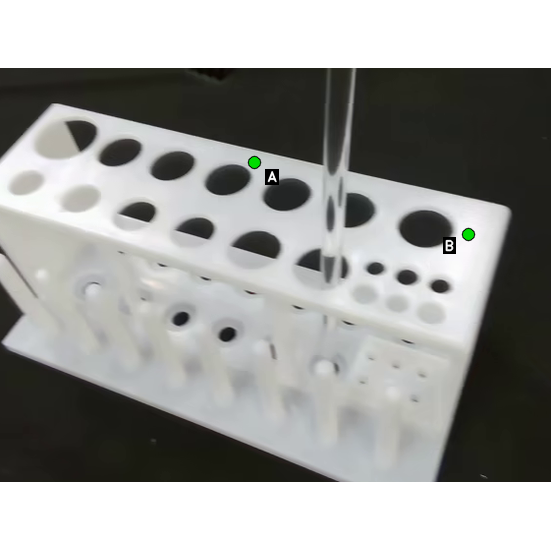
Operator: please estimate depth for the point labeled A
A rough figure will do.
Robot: 270 mm.
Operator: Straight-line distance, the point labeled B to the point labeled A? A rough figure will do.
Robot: 98 mm.
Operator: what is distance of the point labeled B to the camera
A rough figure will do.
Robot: 233 mm.
